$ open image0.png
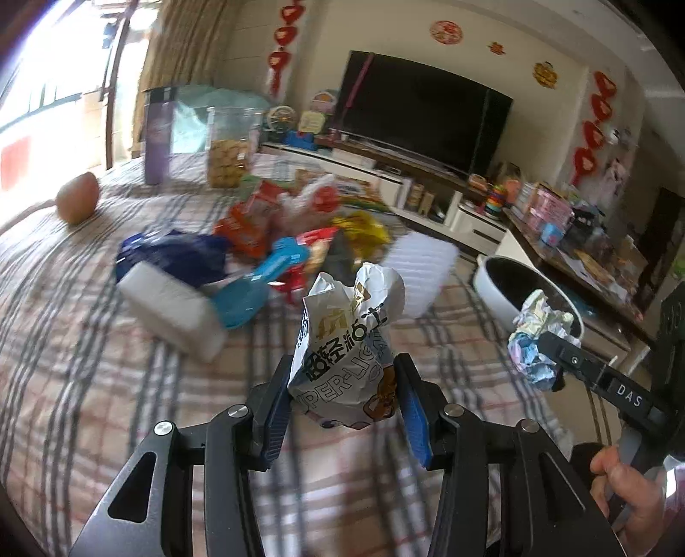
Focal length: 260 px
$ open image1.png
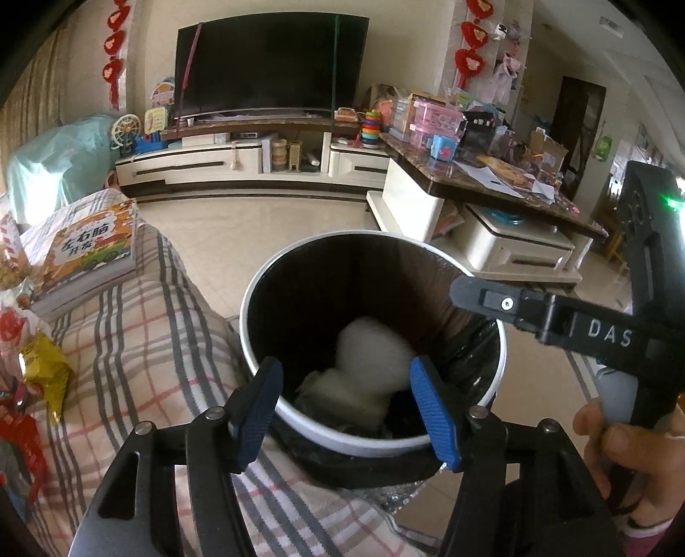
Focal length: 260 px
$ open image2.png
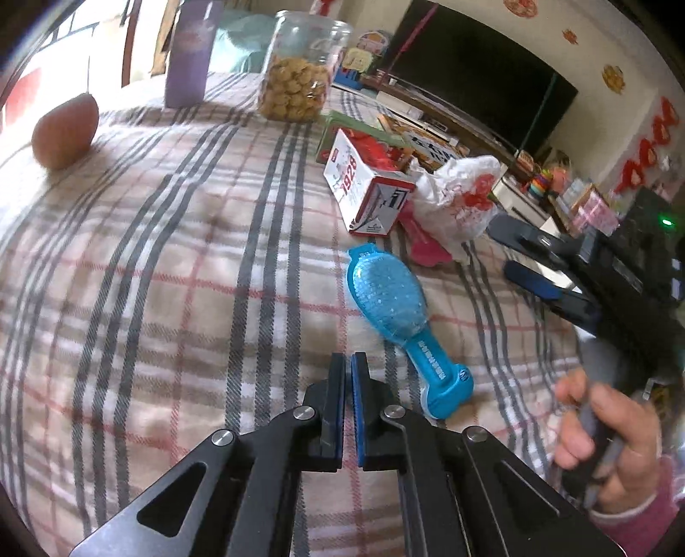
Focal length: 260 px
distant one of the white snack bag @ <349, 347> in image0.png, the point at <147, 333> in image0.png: point at <147, 333> in image0.png
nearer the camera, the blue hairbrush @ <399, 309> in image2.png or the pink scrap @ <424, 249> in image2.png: blue hairbrush
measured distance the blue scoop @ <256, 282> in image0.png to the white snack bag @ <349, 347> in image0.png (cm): 12.6
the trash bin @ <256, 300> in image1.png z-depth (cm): 17.9
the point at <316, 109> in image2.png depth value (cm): 28.1
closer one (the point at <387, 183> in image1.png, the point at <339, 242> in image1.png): point at <339, 242> in image1.png
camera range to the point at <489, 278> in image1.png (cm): 98.3
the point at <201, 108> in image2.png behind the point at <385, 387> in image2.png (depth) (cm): 15.6
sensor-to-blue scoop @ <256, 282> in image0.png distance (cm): 19.9
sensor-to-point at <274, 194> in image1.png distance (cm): 143.7
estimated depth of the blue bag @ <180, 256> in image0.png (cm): 16.3
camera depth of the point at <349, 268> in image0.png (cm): 20.7
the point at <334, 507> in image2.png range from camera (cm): 8.9
